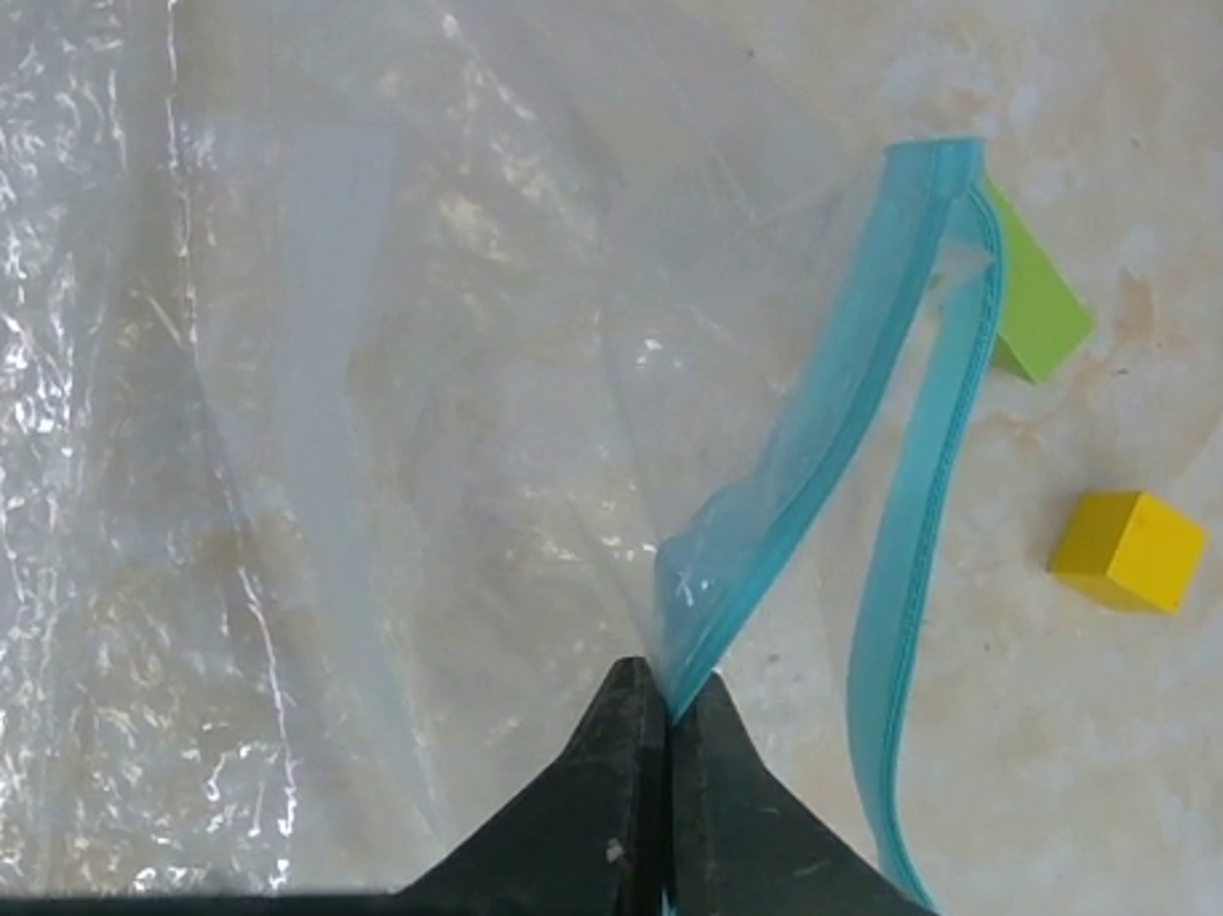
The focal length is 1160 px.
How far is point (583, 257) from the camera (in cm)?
27.9
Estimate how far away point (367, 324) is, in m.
0.26
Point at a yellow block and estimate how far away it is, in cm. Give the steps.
Position in the image: (1130, 551)
Edge pixels: (1071, 523), (1190, 578)
Size in pixels = sqrt((1190 - 1071)^2 + (578 - 523)^2) = 131 px
Actual size ≈ 3.3 cm
Distance = focal length * actual size / size in pixels = 1160 * 3.3 / 131 = 29.2 cm
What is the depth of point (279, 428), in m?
0.26
